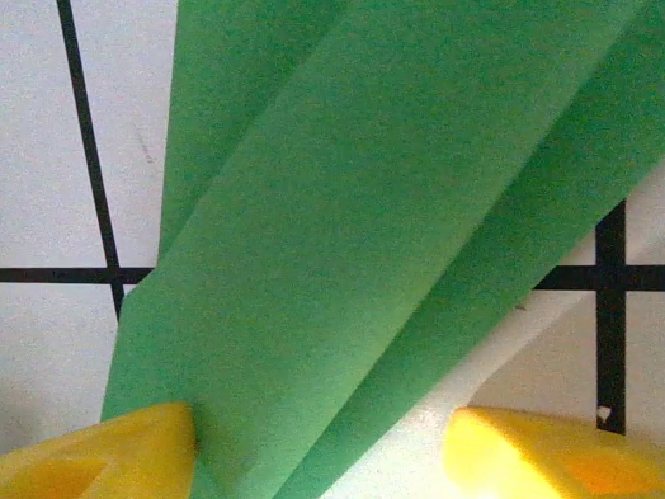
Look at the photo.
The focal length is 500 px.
[request] From where the camera is, is the surface at (27, 219) the more distant one compared to the surface at (538, 470)? Reply YES or NO.
[reply] YES
[request] the surface at (173, 373) vs the surface at (397, 203), which is further away
[reply] The surface at (173, 373)
[request] What distance separates the surface at (277, 403) from the surface at (397, 203)? A rough figure will do. Say it as you would aloud.
[reply] Four centimetres
[request] Find the distance between the surface at (277, 403) and the camera. A rough figure will do. Say it as you would aloud.
[reply] Nine centimetres
[request] The surface at (27, 219) from the surface at (173, 373), distance? A rough figure will do. Say it as you would aloud.
[reply] Six centimetres
[request] If I'm looking through this camera, how far away is the surface at (160, 382)? A rough figure will do. Say it as you would aloud.
[reply] Eleven centimetres
